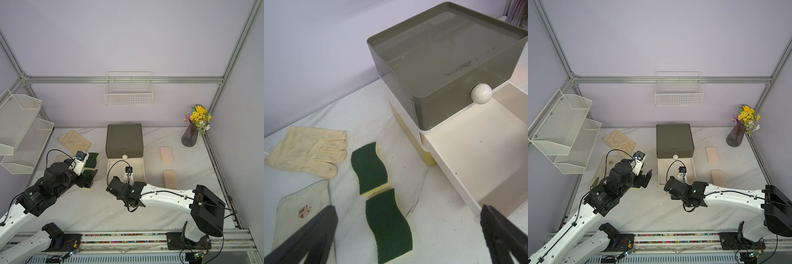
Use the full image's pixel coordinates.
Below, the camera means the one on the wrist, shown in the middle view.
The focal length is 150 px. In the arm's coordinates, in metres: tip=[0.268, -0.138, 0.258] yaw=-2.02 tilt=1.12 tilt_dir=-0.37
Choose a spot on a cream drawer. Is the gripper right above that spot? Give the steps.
Cream drawer: at (454, 176)
Where the gripper would land: (431, 238)
Gap right in the image ≈ 0.045 m
Gap up in the image ≈ 0.062 m
Image right, in the arm's axes = (cos(yaw), sin(yaw)) = (cos(-2.02), sin(-2.02)) = (-0.434, -0.901)
Image up, in the arm's axes = (-sin(yaw), cos(yaw)) = (0.901, -0.434)
Move = gap right * image right + gap up * image up = 0.045 * (-0.434, -0.901) + 0.062 * (0.901, -0.434) = (0.036, -0.067) m
Target = tip + move = (0.268, -0.138) + (0.036, -0.067) = (0.304, -0.205) m
Distance to move = sqrt(0.036^2 + (-0.067)^2) = 0.076 m
Lined up (within 0.02 m)? 0.076 >= 0.02, so no
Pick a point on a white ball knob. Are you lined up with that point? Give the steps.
White ball knob: at (481, 93)
Where the gripper would land: (431, 238)
Gap right in the image ≈ 0.095 m
Gap up in the image ≈ 0.151 m
Image right, in the arm's axes = (cos(yaw), sin(yaw)) = (cos(-2.02), sin(-2.02)) = (-0.434, -0.901)
Image up, in the arm's axes = (-sin(yaw), cos(yaw)) = (0.901, -0.434)
Move = gap right * image right + gap up * image up = 0.095 * (-0.434, -0.901) + 0.151 * (0.901, -0.434) = (0.095, -0.151) m
Target = tip + move = (0.268, -0.138) + (0.095, -0.151) = (0.363, -0.289) m
Distance to move = sqrt(0.095^2 + (-0.151)^2) = 0.178 m
Lined up (within 0.02 m)? 0.178 >= 0.02, so no
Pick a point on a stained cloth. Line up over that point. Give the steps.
Stained cloth: at (301, 219)
Where the gripper would land: (431, 238)
Gap right in the image ≈ -0.295 m
Gap up in the image ≈ 0.036 m
Image right, in the arm's axes = (cos(yaw), sin(yaw)) = (cos(-2.02), sin(-2.02)) = (-0.434, -0.901)
Image up, in the arm's axes = (-sin(yaw), cos(yaw)) = (0.901, -0.434)
Move = gap right * image right + gap up * image up = -0.295 * (-0.434, -0.901) + 0.036 * (0.901, -0.434) = (0.160, 0.250) m
Target = tip + move = (0.268, -0.138) + (0.160, 0.250) = (0.428, 0.112) m
Distance to move = sqrt(0.160^2 + 0.250^2) = 0.297 m
Lined up already (within 0.02 m)? 0.297 >= 0.02, so no
